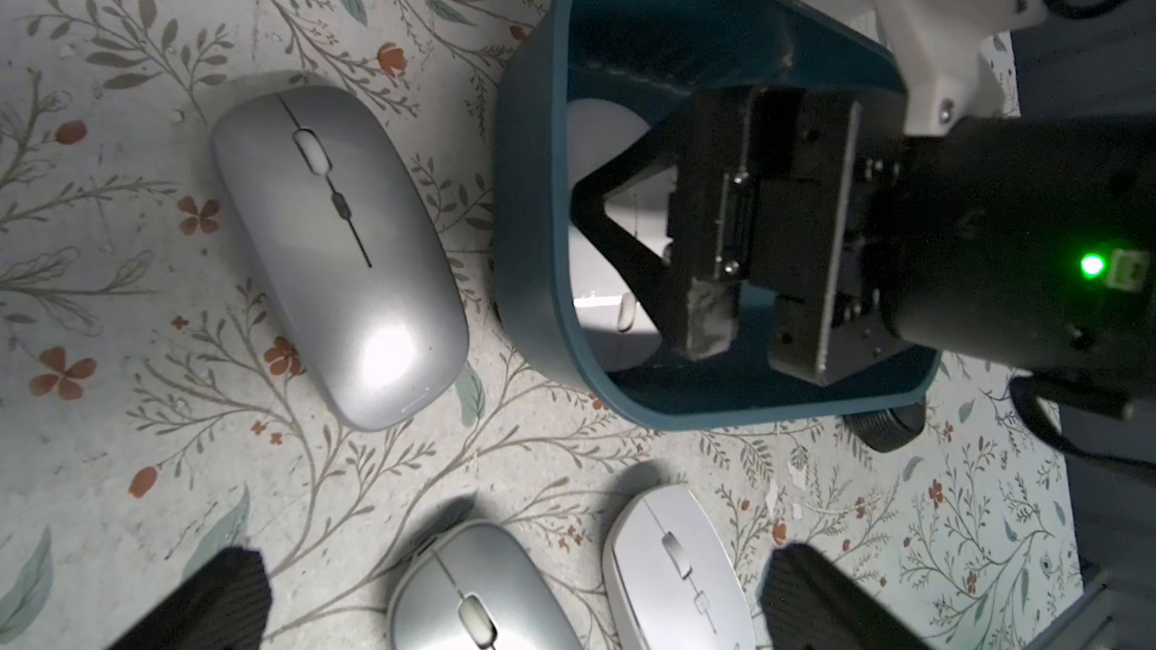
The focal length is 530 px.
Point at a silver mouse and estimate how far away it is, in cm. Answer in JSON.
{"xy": [337, 257], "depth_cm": 16.6}
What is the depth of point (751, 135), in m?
0.128
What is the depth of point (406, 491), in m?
0.194
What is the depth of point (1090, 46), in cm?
54.0
